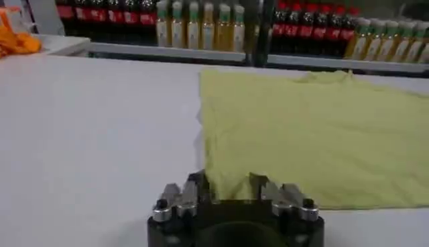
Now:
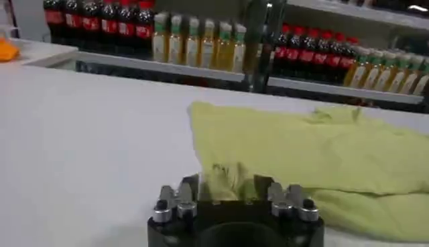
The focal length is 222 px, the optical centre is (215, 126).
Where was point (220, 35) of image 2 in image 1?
[219, 17]
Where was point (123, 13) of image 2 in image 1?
[127, 3]
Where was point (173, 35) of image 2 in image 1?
[175, 21]
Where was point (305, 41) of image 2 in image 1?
[304, 16]
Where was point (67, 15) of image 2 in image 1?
[77, 9]
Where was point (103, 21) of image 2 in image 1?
[110, 12]
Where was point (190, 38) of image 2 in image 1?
[191, 22]
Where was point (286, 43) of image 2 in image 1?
[284, 19]
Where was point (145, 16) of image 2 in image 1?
[148, 4]
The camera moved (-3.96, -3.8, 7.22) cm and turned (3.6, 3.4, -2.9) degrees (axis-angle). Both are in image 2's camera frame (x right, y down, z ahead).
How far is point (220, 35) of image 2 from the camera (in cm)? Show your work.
In image 1: (219, 17)
Lens distortion: small
Corrected for the turn = (219, 17) rotated by (-3.6, -3.4, 2.9) degrees = (211, 34)
Parallax in x = 211 − 220 = -9 px, too small to triangulate
Estimated depth ≈ 99.5 cm
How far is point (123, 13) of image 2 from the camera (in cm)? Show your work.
In image 1: (127, 3)
Lens distortion: small
Corrected for the turn = (127, 3) rotated by (-3.6, -3.4, 2.9) degrees = (121, 13)
Parallax in x = 121 − 123 = -2 px, too small to triangulate
Estimated depth ≈ 90.9 cm
